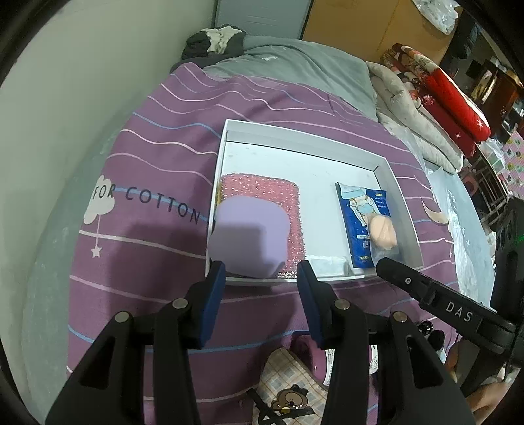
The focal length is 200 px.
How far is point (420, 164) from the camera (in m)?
0.342
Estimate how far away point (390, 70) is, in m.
0.569
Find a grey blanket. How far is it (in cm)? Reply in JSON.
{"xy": [295, 62], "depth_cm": 48.5}
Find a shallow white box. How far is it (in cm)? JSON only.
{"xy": [305, 137], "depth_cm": 25.8}
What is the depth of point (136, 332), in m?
0.061
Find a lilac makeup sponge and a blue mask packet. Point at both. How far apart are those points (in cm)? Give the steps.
Lilac makeup sponge: at (249, 235), depth ≈ 14.8 cm
Blue mask packet: at (357, 222), depth ≈ 24.0 cm
Offset in the image plane ≈ 13.5 cm
Depth offset = 24.0 - 14.8 = 9.2 cm
Total distance = √(offset in the image plane² + depth offset²) = √(13.5² + 9.2²) = 16.3 cm
